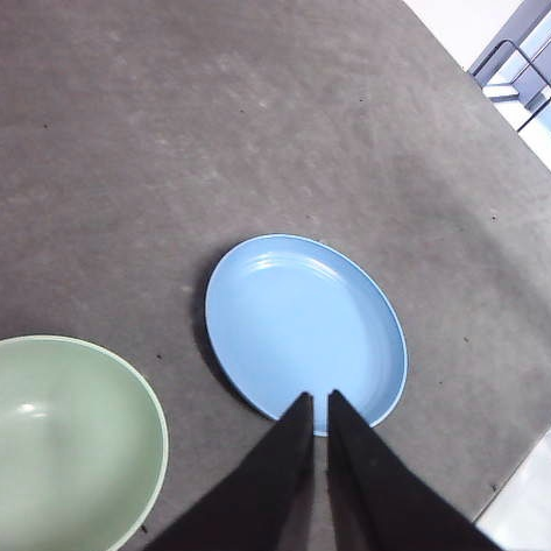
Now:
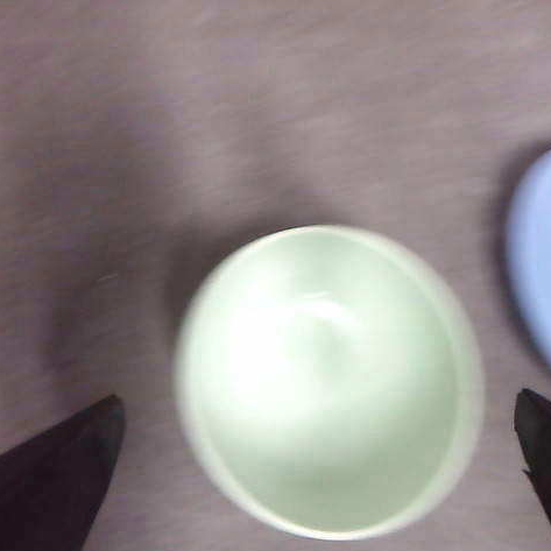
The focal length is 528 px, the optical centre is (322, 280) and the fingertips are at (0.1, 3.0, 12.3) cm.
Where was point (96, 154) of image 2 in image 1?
out of view
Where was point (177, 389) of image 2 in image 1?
out of view
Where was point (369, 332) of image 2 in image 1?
[81, 420]
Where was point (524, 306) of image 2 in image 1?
[225, 372]
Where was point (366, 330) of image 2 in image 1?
[78, 418]
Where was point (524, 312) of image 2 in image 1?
[227, 376]
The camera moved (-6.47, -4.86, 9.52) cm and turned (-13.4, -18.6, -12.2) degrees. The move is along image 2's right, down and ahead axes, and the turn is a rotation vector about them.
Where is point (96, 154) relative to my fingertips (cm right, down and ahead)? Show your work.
Match in image 1: out of view, so can't triangulate
Estimated depth ≈ 28.8 cm
Right of the camera = (x − centre x) × depth / focal length = (96 − 322) × 28.8 / 528 = -12.3 cm
Down from the camera = (y − centre y) × depth / focal length = (154 − 280) × 28.8 / 528 = -6.9 cm
Offset = (right, down, depth) − fingertips = (-12.3, -6.9, 28.8) − (0.1, 3.0, 12.3) = (-12.4, -9.9, 16.5) cm
Between the fingers? no
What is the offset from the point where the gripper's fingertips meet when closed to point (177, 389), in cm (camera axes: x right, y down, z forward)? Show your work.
Match in image 1: out of view, so can't triangulate
Estimated depth ≈ 27.2 cm
Right of the camera = (x − centre x) × depth / focal length = (177 − 322) × 27.2 / 528 = -7.5 cm
Down from the camera = (y − centre y) × depth / focal length = (389 − 280) × 27.2 / 528 = 5.6 cm
Offset = (right, down, depth) − fingertips = (-7.5, 5.6, 27.2) − (0.1, 3.0, 12.3) = (-7.6, 2.6, 14.9) cm
Between the fingers? no
